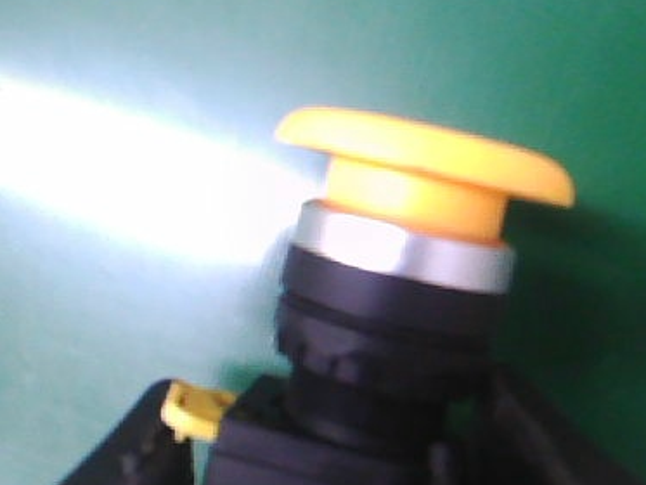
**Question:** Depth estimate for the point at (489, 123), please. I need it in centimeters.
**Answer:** Around 13.9 cm.

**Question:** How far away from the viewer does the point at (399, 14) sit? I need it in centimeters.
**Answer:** Somewhere near 14.0 cm.

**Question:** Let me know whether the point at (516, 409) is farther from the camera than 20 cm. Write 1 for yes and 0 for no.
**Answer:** 0

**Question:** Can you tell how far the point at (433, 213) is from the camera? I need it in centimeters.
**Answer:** Close to 10.3 cm.

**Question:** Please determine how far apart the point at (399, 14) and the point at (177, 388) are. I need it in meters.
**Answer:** Somewhere around 0.072 m.

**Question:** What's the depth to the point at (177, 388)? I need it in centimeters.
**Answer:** 10.8 cm.

